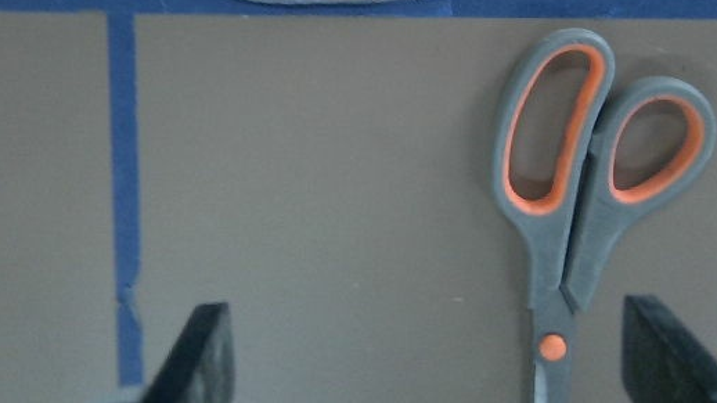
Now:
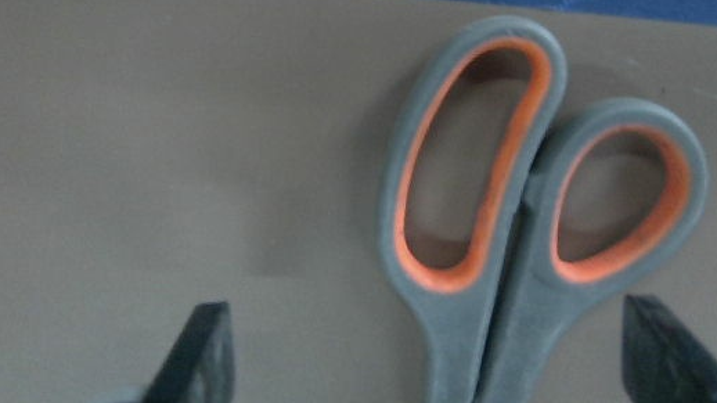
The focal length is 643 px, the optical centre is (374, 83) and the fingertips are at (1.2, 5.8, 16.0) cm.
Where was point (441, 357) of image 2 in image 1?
[538, 256]
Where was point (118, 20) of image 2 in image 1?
[308, 52]
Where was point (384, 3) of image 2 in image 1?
[485, 25]
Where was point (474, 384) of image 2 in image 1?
[560, 272]
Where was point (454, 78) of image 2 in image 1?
[538, 74]
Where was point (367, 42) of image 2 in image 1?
[475, 52]
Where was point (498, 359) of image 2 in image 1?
[576, 256]
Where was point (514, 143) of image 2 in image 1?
[580, 114]
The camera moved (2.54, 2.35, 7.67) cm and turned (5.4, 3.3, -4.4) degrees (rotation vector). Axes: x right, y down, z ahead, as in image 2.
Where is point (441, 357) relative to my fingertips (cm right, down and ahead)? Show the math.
In image 1: (538, 256)
Lens distortion: small
Corrected for the turn = (538, 256) rotated by (-5.4, -3.3, 4.4) degrees = (487, 331)
Disparity in x = 487 - 441 = 46 px
Pixels from centre = 487 - 374 = 113 px
Depth = (focal length * move right - pixels from centre * move ahead) / disparity = (643 * 2.54 - 113 * 7.67) / 46 = (1633.22 - 866.71) / 46 = 766.51 / 46 = 16.7 cm
Right of the camera = (x - centre x) * depth / focal length = (441 - 374) * 16.7 / 643 = 1.7 cm
Down from the camera = (y - centre y) * depth / focal length = (357 - 83) * 16.7 / 643 = 7.1 cm
Offset = (right, down, depth) - fingertips = (1.7, 7.1, 16.7) - (1.2, 5.8, 16.0) = (0.5, 1.3, 0.7) cm
Would the fingertips close on that exact spot? maybe
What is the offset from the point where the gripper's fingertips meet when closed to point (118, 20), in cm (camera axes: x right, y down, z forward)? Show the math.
In image 1: (308, 52)
Lens distortion: small
Corrected for the turn = (308, 52) rotated by (-5.4, -3.3, 4.4) degrees = (271, 106)
Disparity in x = 271 - 118 = 153 px
Pixels from centre = 271 - 374 = -103 px
Depth = (focal length * move right - pixels from centre * move ahead) / disparity = (643 * 2.54 - (-103) * 7.67) / 153 = (1633.22 - (-790.01)) / 153 = 2423.23 / 153 = 15.8 cm
Right of the camera = (x - centre x) * depth / focal length = (118 - 374) * 15.8 / 643 = -6.3 cm
Down from the camera = (y - centre y) * depth / focal length = (20 - 83) * 15.8 / 643 = -1.5 cm
Offset = (right, down, depth) - fingertips = (-6.3, -1.5, 15.8) - (1.2, 5.8, 16.0) = (-7.5, -7.3, -0.2) cm
Would the fingertips close on that exact spot? no
